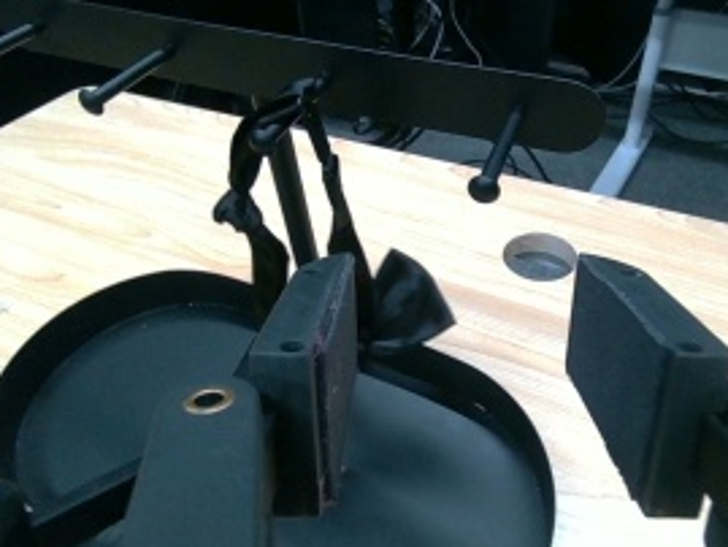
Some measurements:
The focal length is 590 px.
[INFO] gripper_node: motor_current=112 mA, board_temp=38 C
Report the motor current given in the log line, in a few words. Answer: 112 mA
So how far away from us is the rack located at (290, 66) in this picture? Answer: 20.4 cm
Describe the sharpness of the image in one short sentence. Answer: The image is somewhat soft and grainy, with fine details blurred.
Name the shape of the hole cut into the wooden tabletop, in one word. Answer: Round
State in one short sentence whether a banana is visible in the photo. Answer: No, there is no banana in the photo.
